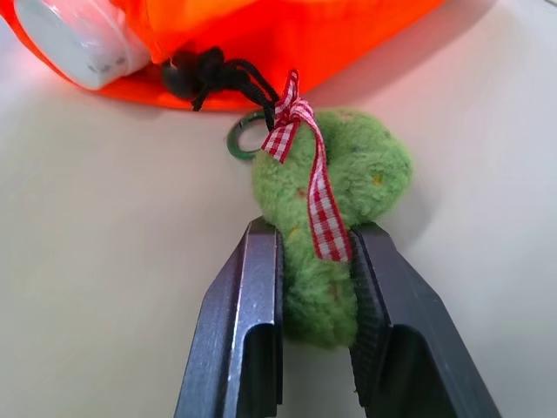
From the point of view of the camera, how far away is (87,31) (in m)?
0.116

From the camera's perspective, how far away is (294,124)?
0.092m

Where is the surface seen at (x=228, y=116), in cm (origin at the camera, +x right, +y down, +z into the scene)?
(-1.7, -3.4, 12.8)

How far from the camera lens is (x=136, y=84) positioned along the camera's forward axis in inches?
5.41

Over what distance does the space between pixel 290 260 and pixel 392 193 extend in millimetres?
32

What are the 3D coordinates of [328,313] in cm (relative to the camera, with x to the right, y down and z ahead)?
(1.1, 2.1, 6.9)

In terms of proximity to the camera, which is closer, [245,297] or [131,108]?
[245,297]

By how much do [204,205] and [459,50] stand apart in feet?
0.446

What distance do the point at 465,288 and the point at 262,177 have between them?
0.212 feet

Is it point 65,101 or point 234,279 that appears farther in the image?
point 65,101

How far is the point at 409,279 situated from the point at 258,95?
77 mm

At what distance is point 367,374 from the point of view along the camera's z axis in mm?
65

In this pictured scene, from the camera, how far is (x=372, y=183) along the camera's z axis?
0.279 ft

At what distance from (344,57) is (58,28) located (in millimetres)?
105

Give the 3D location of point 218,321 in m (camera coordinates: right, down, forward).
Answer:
(-0.010, 0.020, 0.061)

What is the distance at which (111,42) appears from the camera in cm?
12.0

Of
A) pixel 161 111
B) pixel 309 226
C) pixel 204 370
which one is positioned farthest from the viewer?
pixel 161 111

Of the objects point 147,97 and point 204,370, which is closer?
point 204,370

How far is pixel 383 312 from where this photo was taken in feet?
0.201

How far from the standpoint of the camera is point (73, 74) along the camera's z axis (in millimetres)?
129

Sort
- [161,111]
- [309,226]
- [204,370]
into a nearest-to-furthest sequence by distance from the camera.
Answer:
[204,370] < [309,226] < [161,111]

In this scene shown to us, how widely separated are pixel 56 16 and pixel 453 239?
0.147 metres

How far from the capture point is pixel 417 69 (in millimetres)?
146
